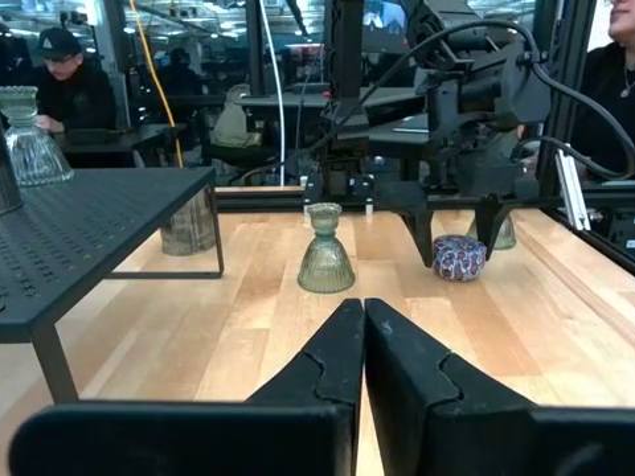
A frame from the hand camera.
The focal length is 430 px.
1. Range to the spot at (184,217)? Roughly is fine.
around 57 centimetres
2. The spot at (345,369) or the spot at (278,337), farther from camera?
the spot at (278,337)
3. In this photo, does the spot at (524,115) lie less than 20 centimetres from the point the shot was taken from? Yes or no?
no
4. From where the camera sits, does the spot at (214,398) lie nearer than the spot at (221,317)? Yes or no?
yes
